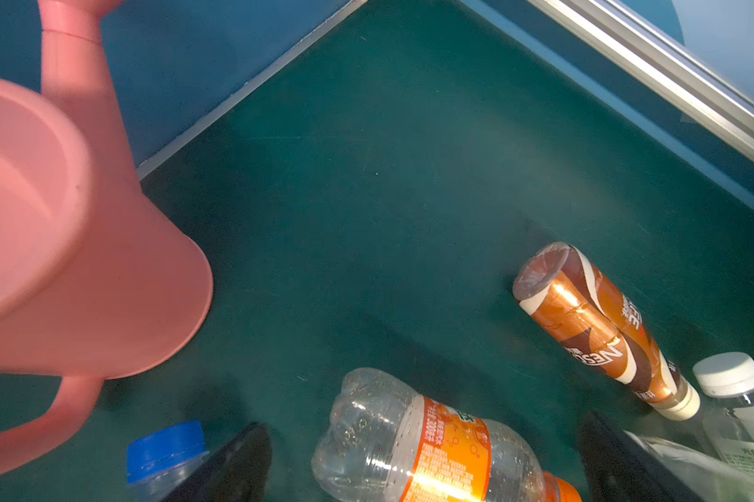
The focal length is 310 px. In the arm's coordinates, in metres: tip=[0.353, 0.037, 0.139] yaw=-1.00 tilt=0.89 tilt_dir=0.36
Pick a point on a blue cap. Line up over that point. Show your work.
Blue cap: pixel (171, 446)
Spot straight below the gripper: (378, 415)
Gap right in the image ≈ -0.098 m
Gap up in the image ≈ -0.011 m
Image right, in the arm's axes = (cos(yaw), sin(yaw)) = (cos(-1.00), sin(-1.00)) = (0.540, -0.841)
Image up, in the arm's axes = (-sin(yaw), cos(yaw)) = (0.841, 0.540)
Move = gap right × image right + gap up × image up = -0.098 × (0.540, -0.841) + (-0.011) × (0.841, 0.540) = (-0.062, 0.076) m
New position = tip + move = (0.353, 0.037) + (-0.062, 0.076) = (0.291, 0.113) m
Length of the move = √((-0.062)² + 0.076²) = 0.098 m
Lined up before the move (within 0.02 m)? 0.098 ≥ 0.02, so no
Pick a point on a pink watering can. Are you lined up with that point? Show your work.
Pink watering can: pixel (102, 280)
Spot straight below the gripper: (378, 415)
Gap right in the image ≈ -0.114 m
Gap up in the image ≈ 0.048 m
Image right, in the arm's axes = (cos(yaw), sin(yaw)) = (cos(-1.00), sin(-1.00)) = (0.540, -0.841)
Image up, in the arm's axes = (-sin(yaw), cos(yaw)) = (0.841, 0.540)
Move = gap right × image right + gap up × image up = -0.114 × (0.540, -0.841) + 0.048 × (0.841, 0.540) = (-0.021, 0.122) m
New position = tip + move = (0.353, 0.037) + (-0.021, 0.122) = (0.332, 0.159) m
Length of the move = √((-0.021)² + 0.122²) = 0.124 m
Lined up (within 0.02 m)? 0.124 ≥ 0.02, so no
